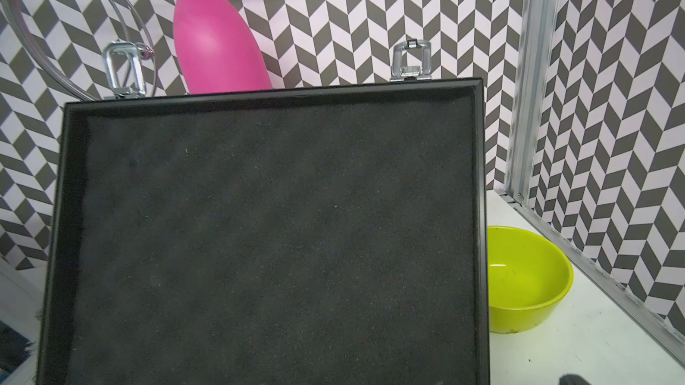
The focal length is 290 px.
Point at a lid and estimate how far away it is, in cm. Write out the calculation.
Location: (268, 231)
Edges: (48, 279), (485, 270)
Apparent size = sqrt((485 - 48)^2 + (279 - 270)^2) = 437 px
Physical size ≈ 28.4 cm
Depth = focal length * physical size / apparent size = 290 * 28.4 / 437 = 18.8 cm
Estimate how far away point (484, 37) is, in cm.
43.6
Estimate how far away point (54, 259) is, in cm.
19.3
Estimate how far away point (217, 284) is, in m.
0.191
